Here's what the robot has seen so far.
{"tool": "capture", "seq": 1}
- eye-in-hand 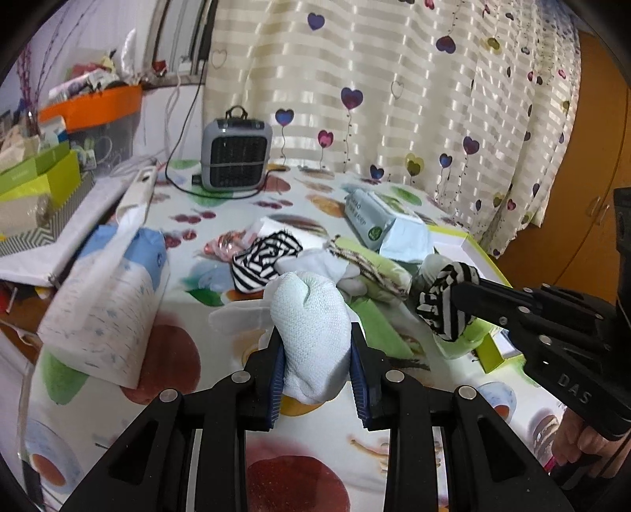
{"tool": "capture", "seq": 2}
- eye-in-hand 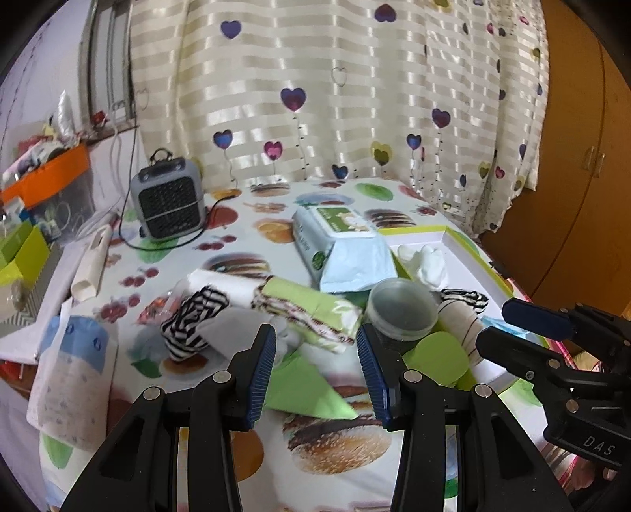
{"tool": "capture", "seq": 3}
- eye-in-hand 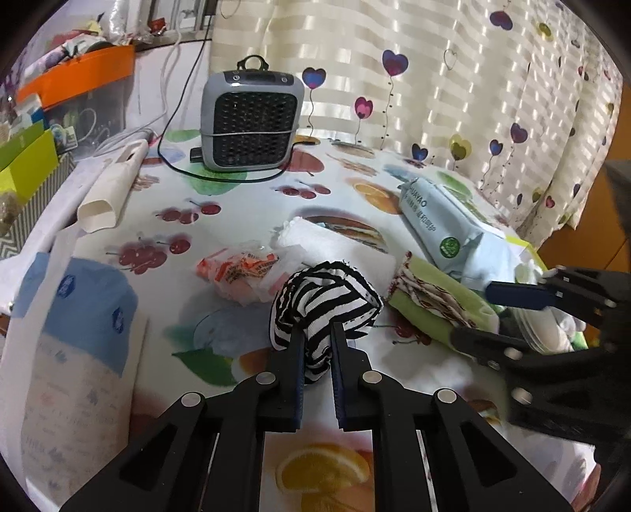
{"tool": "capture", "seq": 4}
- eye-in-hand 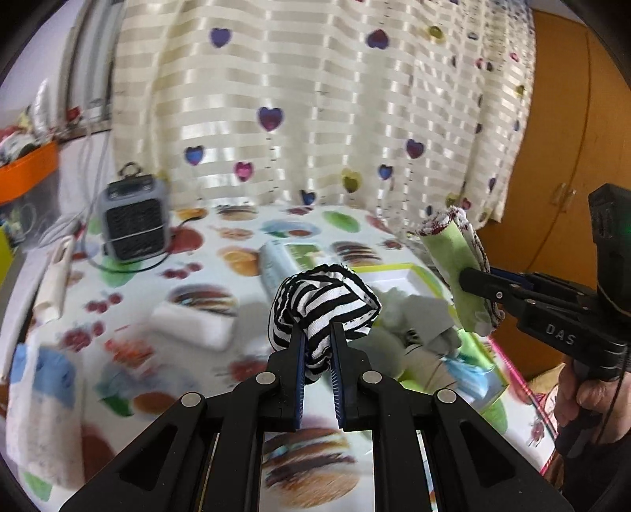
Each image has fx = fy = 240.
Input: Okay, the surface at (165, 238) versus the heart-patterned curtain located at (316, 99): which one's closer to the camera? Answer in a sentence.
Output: Of the surface at (165, 238) and the heart-patterned curtain located at (316, 99), the camera is closer to the surface at (165, 238).
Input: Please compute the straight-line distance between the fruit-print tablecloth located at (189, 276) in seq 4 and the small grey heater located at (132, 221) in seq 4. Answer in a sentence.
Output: distance from the fruit-print tablecloth located at (189, 276) in seq 4 to the small grey heater located at (132, 221) in seq 4 is roughly 12.5 cm
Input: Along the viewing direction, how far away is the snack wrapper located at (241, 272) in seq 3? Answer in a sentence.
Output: As far as I can tell, the snack wrapper located at (241, 272) in seq 3 is 14.6 cm from the camera.
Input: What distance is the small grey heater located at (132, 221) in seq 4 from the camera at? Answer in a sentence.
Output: As far as I can tell, the small grey heater located at (132, 221) in seq 4 is 27.7 cm from the camera.
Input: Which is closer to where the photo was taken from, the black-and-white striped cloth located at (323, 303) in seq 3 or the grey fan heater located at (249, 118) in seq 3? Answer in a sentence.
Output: When the black-and-white striped cloth located at (323, 303) in seq 3 and the grey fan heater located at (249, 118) in seq 3 are compared by distance to the camera, the closer is the black-and-white striped cloth.
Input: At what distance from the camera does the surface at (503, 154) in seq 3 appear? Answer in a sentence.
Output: The range from the camera to the surface at (503, 154) in seq 3 is 52.5 cm.
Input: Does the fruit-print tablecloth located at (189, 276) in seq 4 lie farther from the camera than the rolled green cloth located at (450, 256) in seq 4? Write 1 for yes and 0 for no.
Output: 1
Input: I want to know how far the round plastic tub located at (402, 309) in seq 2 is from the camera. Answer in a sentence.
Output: Looking through the camera, the round plastic tub located at (402, 309) in seq 2 is about 21.1 cm away.
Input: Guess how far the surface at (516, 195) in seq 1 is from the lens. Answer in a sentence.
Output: The estimated depth of the surface at (516, 195) in seq 1 from the camera is 73.7 cm.
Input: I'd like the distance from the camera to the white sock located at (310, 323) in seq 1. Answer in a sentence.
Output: The white sock located at (310, 323) in seq 1 lies at roughly 9.9 cm from the camera.
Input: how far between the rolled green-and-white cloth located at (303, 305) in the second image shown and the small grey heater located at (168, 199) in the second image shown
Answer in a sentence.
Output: The Euclidean distance from the rolled green-and-white cloth located at (303, 305) in the second image shown to the small grey heater located at (168, 199) in the second image shown measures 27.3 cm.
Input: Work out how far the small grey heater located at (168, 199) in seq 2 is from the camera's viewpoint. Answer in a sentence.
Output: Seen from the camera, the small grey heater located at (168, 199) in seq 2 lies at a depth of 31.8 cm.
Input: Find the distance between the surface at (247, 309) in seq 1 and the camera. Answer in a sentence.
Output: The z-distance from the camera to the surface at (247, 309) in seq 1 is 11.3 cm.
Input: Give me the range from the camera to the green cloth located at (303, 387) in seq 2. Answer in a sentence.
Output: The distance between the lens and the green cloth located at (303, 387) in seq 2 is 19.3 cm.
